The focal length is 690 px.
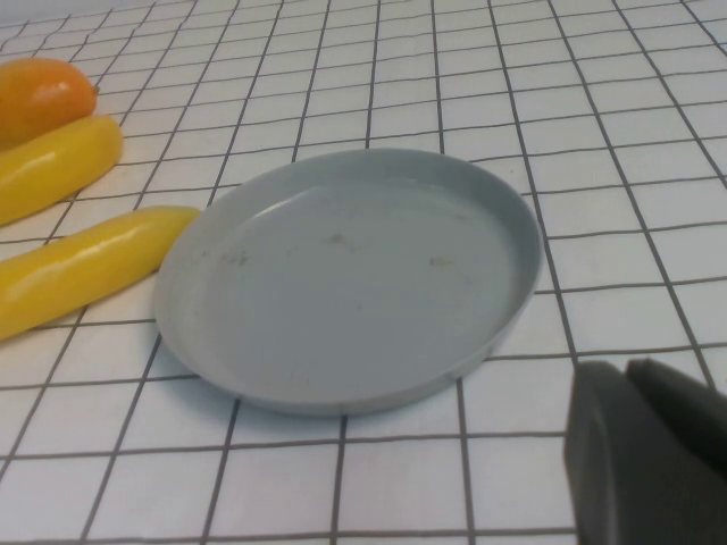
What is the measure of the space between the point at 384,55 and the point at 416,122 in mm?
128

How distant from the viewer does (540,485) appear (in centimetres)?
25.4

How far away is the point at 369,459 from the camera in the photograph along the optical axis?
0.274 metres

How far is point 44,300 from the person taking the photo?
0.344 m

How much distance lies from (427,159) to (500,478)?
0.209 m

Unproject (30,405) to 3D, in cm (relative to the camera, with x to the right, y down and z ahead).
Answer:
(-15.5, 5.6, 32.6)

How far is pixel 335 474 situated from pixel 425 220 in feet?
0.540

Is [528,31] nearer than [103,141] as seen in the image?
No

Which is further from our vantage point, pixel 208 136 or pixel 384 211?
pixel 208 136

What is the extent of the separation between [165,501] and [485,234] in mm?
205

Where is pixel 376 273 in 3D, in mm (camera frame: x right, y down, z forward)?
(8, -7, 358)

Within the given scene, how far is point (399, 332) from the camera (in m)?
0.322

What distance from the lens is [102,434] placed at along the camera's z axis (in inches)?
12.05

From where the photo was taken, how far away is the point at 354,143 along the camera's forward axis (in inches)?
18.56

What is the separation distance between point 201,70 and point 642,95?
36.7 centimetres

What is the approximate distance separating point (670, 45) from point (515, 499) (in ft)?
1.305

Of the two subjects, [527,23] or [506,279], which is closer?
[506,279]

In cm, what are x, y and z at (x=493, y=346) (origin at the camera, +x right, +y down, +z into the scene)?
(5.7, 2.6, 29.5)

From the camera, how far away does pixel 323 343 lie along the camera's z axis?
325 mm

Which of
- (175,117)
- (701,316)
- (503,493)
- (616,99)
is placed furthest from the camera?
(175,117)

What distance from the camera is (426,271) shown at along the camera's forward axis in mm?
351

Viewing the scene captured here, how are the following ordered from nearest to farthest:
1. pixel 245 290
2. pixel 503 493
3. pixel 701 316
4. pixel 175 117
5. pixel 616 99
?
pixel 503 493 < pixel 701 316 < pixel 245 290 < pixel 616 99 < pixel 175 117

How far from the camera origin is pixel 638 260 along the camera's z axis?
1.110 feet
